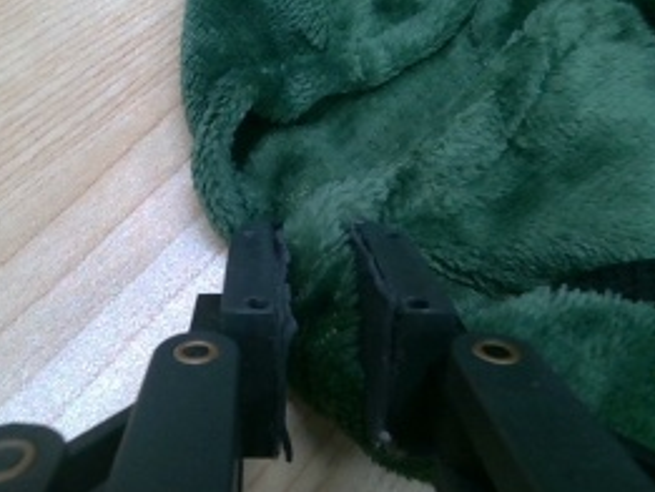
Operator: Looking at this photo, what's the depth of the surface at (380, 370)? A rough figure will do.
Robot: 8 cm
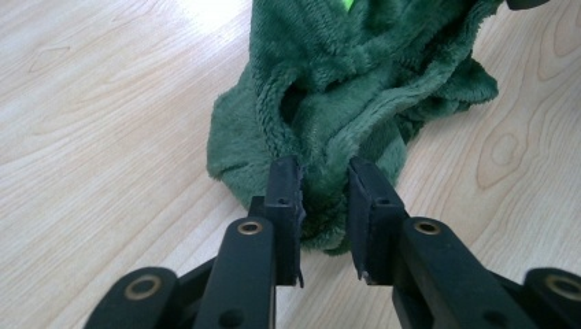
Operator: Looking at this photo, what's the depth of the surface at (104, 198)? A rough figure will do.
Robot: 17 cm
